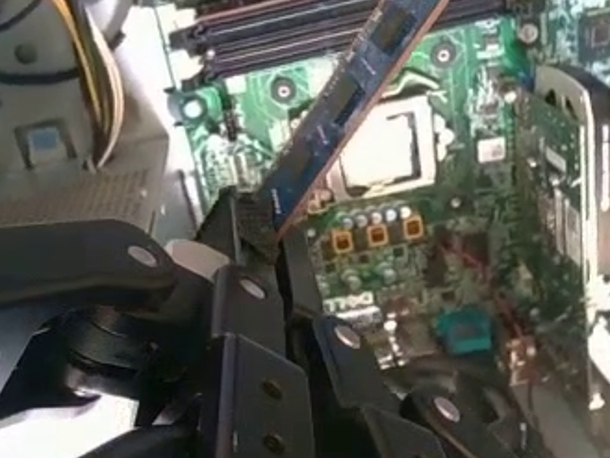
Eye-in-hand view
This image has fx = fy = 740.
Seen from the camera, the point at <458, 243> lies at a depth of 398 mm.
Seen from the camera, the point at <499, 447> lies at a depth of 112 mm.
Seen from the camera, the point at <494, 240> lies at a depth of 400 mm.
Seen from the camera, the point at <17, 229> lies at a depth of 96 mm.
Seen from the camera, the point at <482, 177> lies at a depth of 383 mm.
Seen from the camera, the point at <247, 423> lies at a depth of 81 mm.
